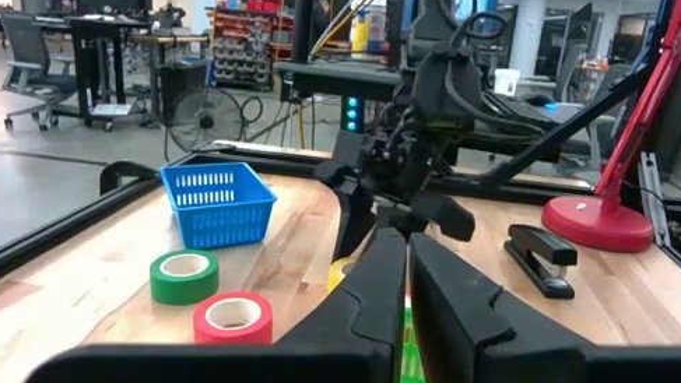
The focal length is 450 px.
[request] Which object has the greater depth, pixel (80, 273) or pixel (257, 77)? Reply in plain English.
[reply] Pixel (257, 77) is the more distant one.
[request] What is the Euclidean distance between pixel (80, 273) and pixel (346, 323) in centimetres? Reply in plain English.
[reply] About 44.9 centimeters apart.
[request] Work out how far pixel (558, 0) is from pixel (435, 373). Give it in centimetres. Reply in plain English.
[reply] I'd say 459.7 centimeters.
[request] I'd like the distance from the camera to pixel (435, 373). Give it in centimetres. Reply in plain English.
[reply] About 8.2 centimeters.
